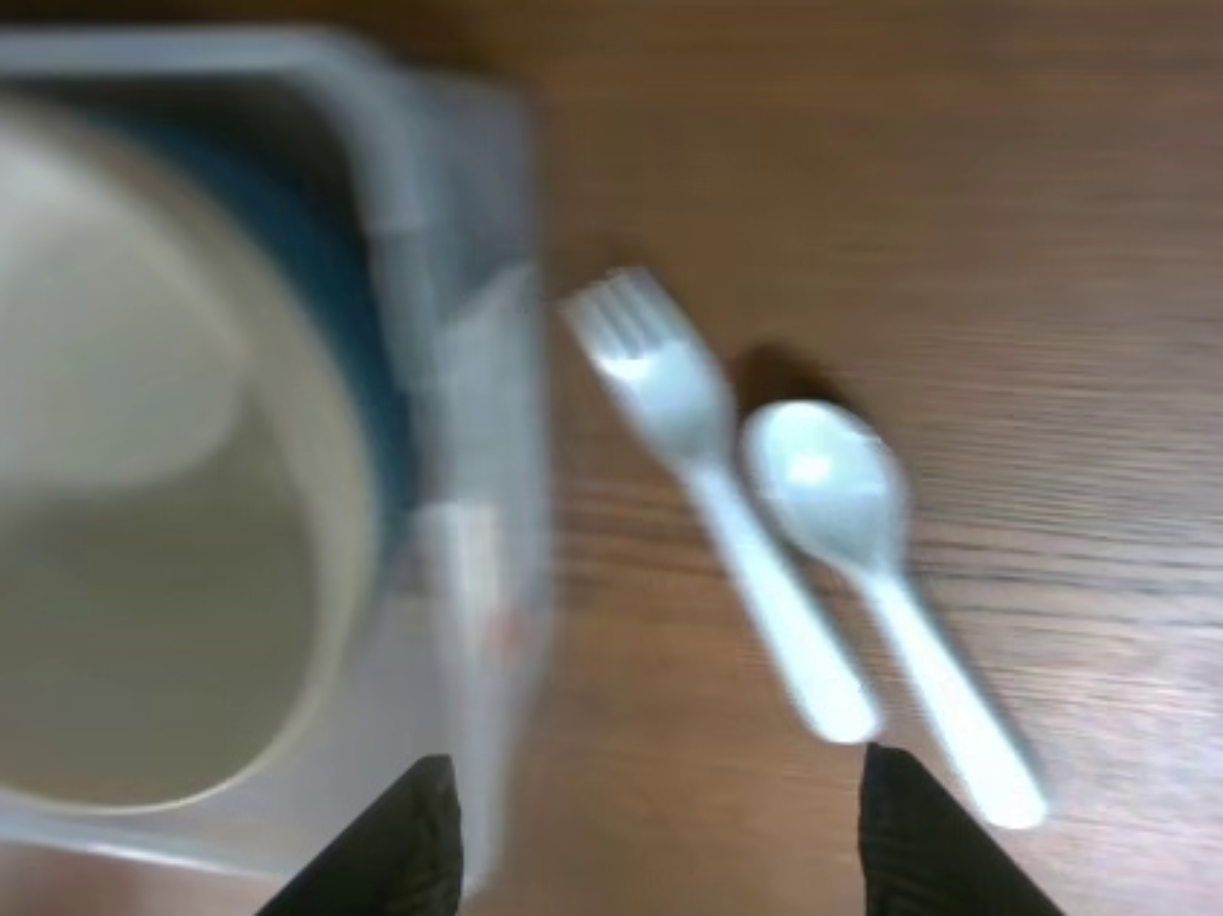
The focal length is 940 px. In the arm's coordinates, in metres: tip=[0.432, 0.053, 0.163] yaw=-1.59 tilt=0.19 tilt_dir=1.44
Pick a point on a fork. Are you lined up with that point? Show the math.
Fork: at (653, 360)
Spot straight below the gripper: (759, 340)
Error right in the picture: about -0.028 m
Error up in the picture: about -0.006 m
Picture right, in the arm's axes = (cos(yaw), sin(yaw)) = (cos(-1.59), sin(-1.59)) = (-0.019, -1.000)
Picture up, in the arm's axes = (-sin(yaw), cos(yaw)) = (1.000, -0.019)
Move = error right * picture right + error up * picture up = -0.028 * (-0.019, -1.000) + (-0.006) * (1.000, -0.019) = (-0.005, 0.028) m
Goal = tip + move = (0.432, 0.053) + (-0.005, 0.028) = (0.427, 0.081) m
Length of the move = sqrt((-0.005)^2 + 0.028^2) = 0.028 m
Lined up (within 0.02 m)? 0.028 >= 0.02, so no
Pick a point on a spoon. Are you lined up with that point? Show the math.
Spoon: at (821, 462)
Spot straight below the gripper: (759, 340)
Error right in the picture: about 0.019 m
Error up in the picture: about -0.030 m
Picture right, in the arm's axes = (cos(yaw), sin(yaw)) = (cos(-1.59), sin(-1.59)) = (-0.019, -1.000)
Picture up, in the arm's axes = (-sin(yaw), cos(yaw)) = (1.000, -0.019)
Move = error right * picture right + error up * picture up = 0.019 * (-0.019, -1.000) + (-0.030) * (1.000, -0.019) = (-0.030, -0.018) m
Goal = tip + move = (0.432, 0.053) + (-0.030, -0.018) = (0.402, 0.035) m
Length of the move = sqrt((-0.030)^2 + (-0.018)^2) = 0.035 m
Lined up (within 0.02 m)? 0.035 >= 0.02, so no
